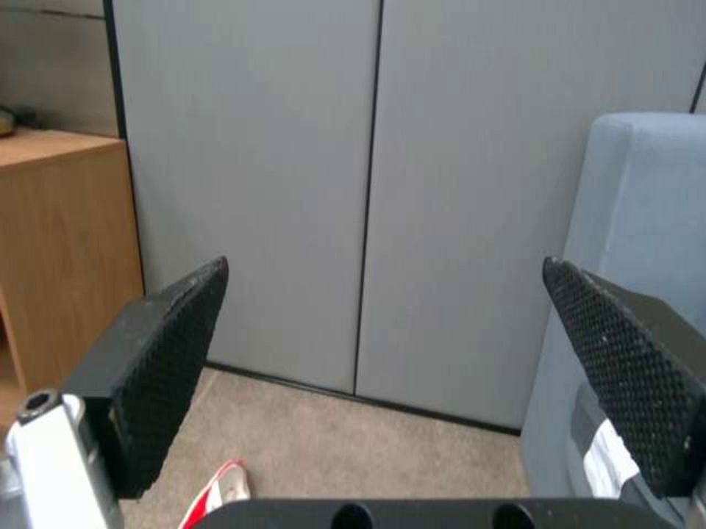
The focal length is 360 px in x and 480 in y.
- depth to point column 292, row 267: 865 millimetres
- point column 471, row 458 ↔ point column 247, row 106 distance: 790 millimetres
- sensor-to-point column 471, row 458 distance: 845 millimetres
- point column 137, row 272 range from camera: 917 millimetres
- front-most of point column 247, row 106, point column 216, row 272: point column 216, row 272
